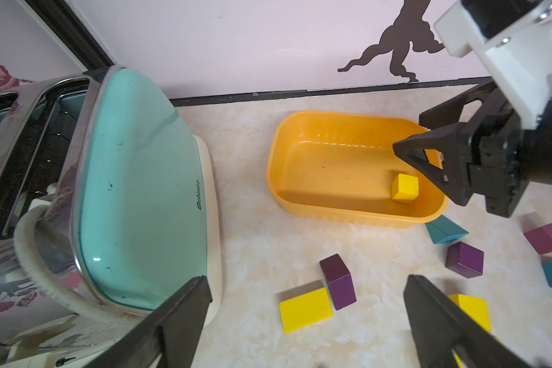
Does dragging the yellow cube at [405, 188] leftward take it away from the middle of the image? No
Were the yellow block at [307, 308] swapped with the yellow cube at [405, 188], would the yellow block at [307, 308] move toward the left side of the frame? No
